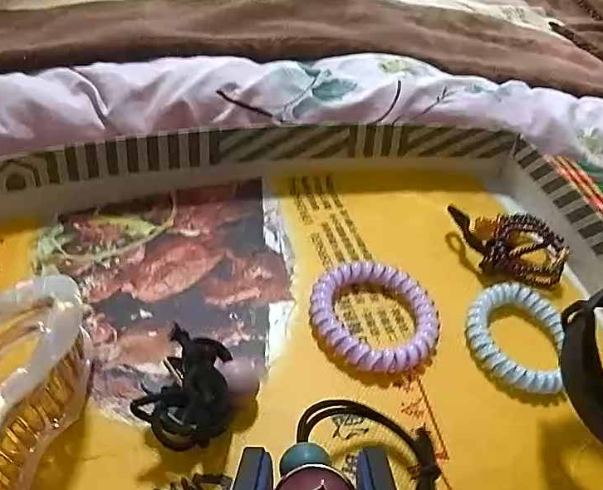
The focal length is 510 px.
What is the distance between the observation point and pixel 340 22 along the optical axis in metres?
0.70

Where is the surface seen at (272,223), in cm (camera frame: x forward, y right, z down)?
(24.0, -1.4, -1.0)

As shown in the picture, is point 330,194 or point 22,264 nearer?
point 22,264

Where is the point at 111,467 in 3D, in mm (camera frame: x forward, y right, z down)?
(142, -61, 68)

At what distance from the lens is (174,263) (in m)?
0.21

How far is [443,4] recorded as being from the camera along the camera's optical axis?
903 mm

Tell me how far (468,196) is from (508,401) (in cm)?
13.7

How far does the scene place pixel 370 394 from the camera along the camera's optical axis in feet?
0.57

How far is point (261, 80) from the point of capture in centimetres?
50.3

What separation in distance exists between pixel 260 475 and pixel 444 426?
3.54 inches

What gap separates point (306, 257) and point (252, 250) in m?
0.02

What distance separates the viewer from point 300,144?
258mm

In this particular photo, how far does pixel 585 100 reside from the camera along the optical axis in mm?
646

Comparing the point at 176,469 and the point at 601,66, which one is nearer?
the point at 176,469

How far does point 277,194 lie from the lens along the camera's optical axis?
0.26 metres

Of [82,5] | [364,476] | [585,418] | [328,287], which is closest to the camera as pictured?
[364,476]

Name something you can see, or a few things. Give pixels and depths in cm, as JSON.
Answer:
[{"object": "tray", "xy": [241, 145], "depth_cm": 25.1}]

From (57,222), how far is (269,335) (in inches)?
4.94
